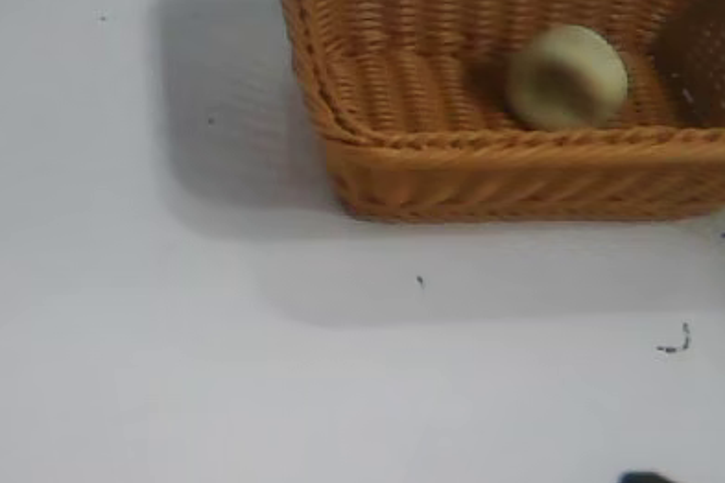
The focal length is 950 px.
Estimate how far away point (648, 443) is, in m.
0.391
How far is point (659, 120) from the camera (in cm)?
50.2
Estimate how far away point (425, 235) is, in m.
0.441
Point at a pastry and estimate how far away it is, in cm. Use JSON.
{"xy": [563, 76], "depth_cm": 45.6}
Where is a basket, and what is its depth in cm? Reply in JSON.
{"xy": [508, 183], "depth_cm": 40.1}
